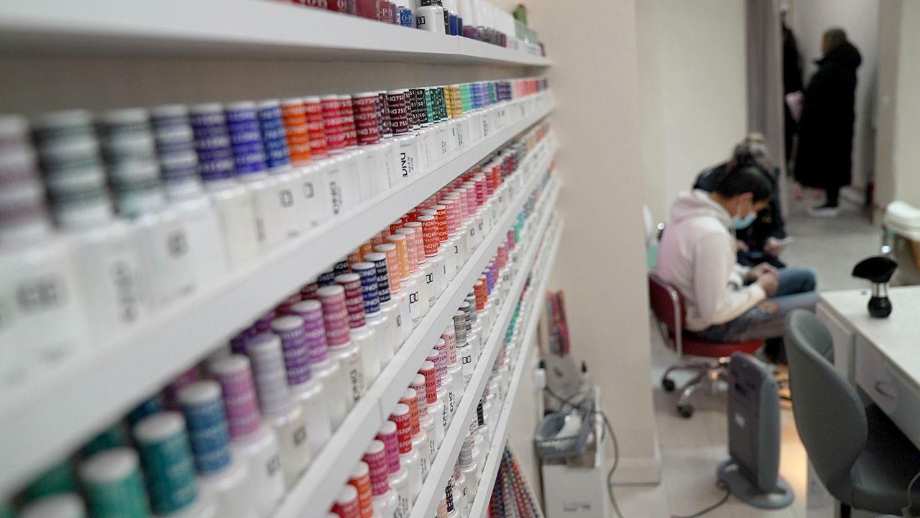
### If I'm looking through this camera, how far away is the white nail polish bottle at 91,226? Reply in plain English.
Its depth is about 36.8 cm.

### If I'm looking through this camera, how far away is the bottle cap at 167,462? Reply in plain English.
Its depth is about 38.3 cm.

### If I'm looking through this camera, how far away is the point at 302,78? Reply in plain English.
Its depth is about 48.8 cm.

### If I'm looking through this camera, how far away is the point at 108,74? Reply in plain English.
Its depth is about 41.3 cm.

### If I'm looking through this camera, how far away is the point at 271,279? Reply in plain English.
Its depth is about 39.7 cm.

